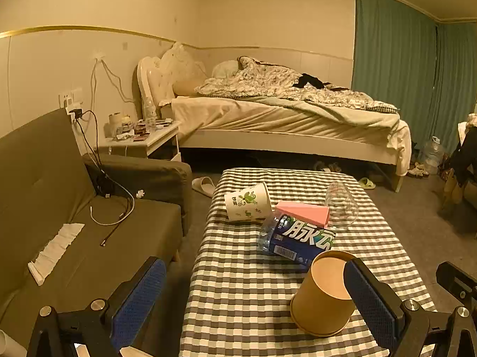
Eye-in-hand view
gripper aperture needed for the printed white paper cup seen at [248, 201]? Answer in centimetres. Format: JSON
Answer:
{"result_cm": 8.1}
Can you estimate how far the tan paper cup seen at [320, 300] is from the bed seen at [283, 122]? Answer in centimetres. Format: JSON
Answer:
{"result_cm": 134.9}
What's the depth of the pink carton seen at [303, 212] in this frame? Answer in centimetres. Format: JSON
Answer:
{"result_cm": 36.5}
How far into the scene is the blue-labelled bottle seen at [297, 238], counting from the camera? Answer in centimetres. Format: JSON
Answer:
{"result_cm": 30.0}
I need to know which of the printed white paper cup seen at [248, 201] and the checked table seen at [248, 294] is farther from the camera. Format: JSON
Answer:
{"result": "printed white paper cup"}
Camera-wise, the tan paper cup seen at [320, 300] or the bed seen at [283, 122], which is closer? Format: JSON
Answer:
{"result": "tan paper cup"}
